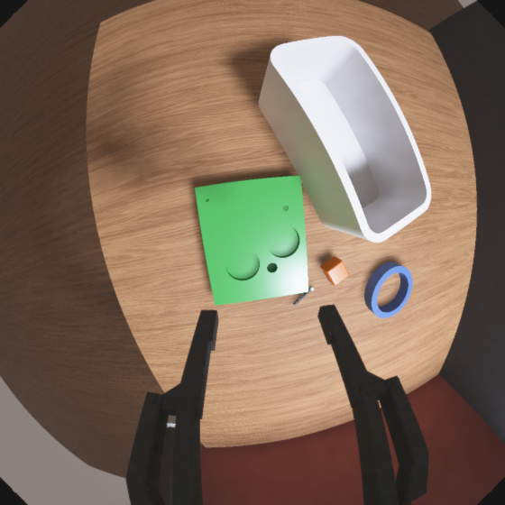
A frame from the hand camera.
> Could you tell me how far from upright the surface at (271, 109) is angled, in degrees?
0
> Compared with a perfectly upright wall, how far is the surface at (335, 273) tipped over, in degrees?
89
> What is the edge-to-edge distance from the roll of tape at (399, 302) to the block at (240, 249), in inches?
5
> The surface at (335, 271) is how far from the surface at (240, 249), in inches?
5
